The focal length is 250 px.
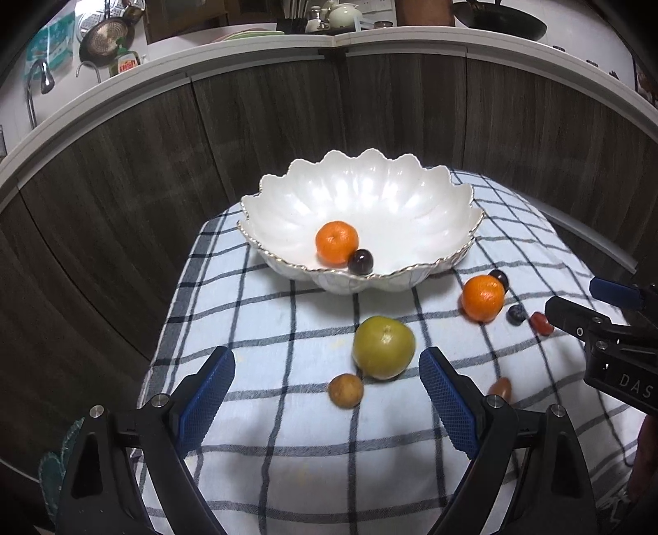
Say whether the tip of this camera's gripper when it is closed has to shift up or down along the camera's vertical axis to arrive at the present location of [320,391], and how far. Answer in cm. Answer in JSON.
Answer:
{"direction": "down", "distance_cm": 5.3}

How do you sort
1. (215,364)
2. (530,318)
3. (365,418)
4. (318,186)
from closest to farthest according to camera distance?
1. (215,364)
2. (365,418)
3. (530,318)
4. (318,186)

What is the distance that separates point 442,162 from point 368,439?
655mm

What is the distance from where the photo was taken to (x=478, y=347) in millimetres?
189

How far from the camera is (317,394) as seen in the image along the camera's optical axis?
0.604 ft

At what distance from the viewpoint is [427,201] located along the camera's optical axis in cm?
32.6

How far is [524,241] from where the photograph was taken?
0.27 m

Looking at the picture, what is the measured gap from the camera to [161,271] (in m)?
0.47

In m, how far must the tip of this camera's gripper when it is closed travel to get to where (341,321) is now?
0.10

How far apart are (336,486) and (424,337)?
14.4 centimetres

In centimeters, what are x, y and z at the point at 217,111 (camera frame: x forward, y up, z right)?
(40.6, 35.2, -22.5)

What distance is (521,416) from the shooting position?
53 millimetres

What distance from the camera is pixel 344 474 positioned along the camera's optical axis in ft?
0.45

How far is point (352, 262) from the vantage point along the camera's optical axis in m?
0.25

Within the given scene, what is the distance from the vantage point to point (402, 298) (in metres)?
0.24

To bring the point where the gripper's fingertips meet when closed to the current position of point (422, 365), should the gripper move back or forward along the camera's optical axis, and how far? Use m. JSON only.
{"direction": "back", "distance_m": 0.025}

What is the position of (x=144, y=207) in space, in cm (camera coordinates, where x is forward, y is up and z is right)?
(38.6, 14.2, -35.4)

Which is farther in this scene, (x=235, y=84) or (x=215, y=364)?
(x=235, y=84)

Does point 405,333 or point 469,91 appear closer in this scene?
point 405,333

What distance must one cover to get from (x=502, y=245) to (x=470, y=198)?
0.273 ft

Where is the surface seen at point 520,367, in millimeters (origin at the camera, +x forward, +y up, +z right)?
(164, -77, 173)

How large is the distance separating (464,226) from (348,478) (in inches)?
10.32

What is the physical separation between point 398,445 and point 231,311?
0.20 metres

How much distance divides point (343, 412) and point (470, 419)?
128mm

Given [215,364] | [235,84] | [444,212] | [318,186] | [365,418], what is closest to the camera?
[215,364]

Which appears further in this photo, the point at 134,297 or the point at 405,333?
the point at 134,297

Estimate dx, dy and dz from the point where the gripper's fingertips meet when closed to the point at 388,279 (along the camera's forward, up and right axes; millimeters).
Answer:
(57, 35, 49)
